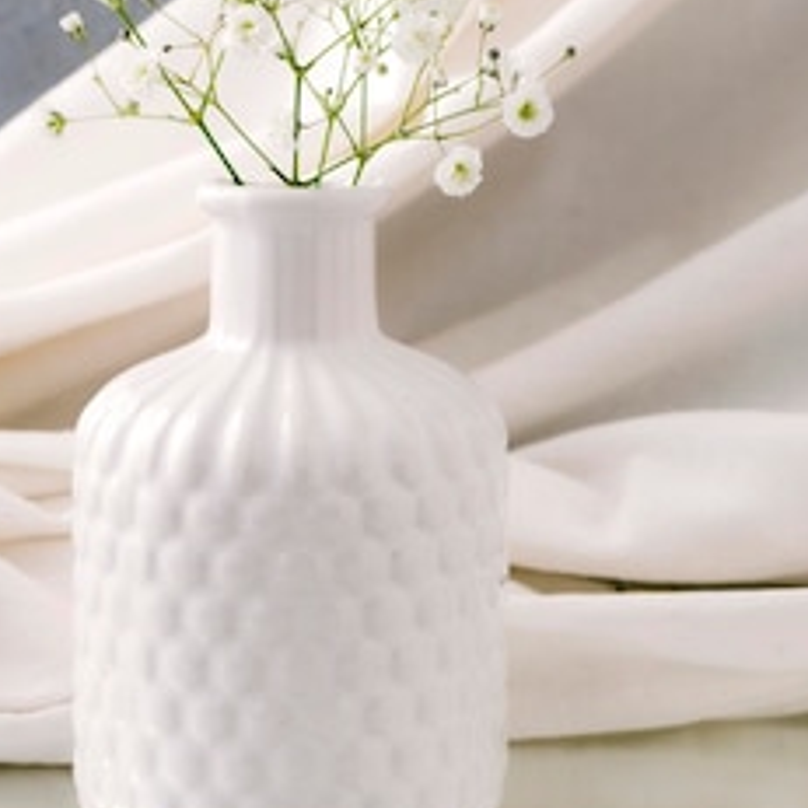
- camera range to the white ceramic vase at 292,571: 77.4 cm
- the vase rim at 292,197 camera depth: 78.1 cm
- the spot at pixel 799,543 distance to camera: 91.3 cm
